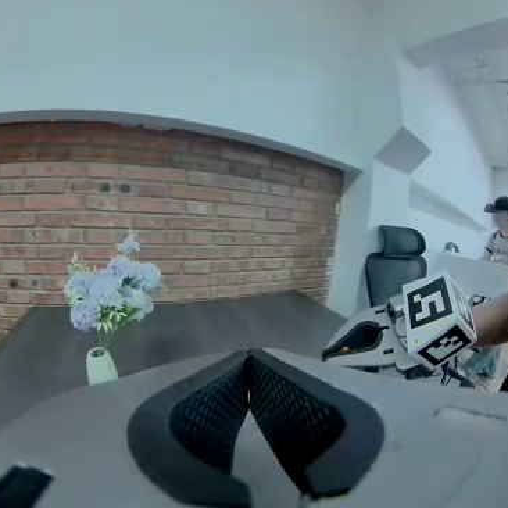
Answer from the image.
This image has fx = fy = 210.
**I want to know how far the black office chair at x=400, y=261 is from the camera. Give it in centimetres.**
95.4

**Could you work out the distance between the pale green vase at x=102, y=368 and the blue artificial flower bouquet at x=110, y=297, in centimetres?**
17.8

